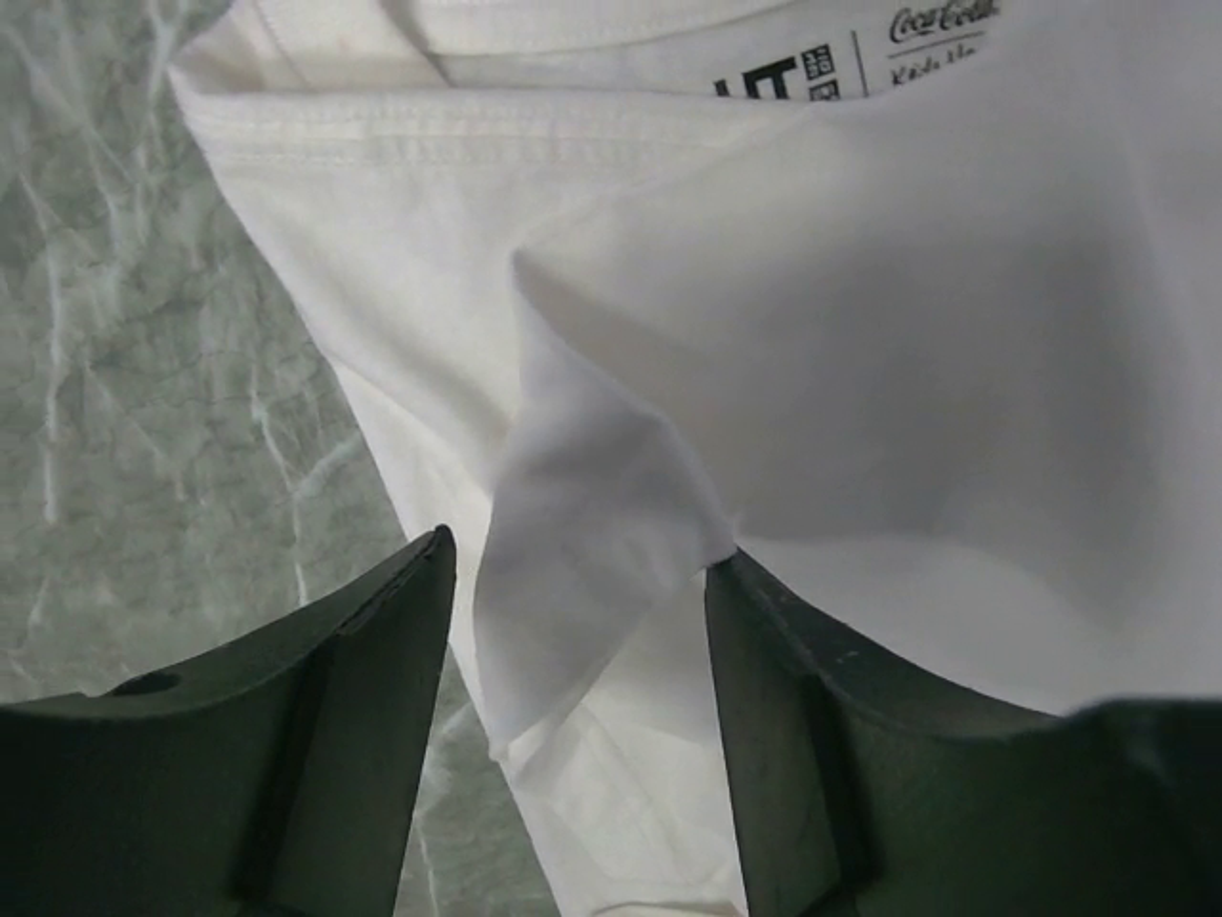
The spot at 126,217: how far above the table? 0.0 cm
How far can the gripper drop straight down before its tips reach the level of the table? 2.7 cm
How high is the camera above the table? 15.1 cm
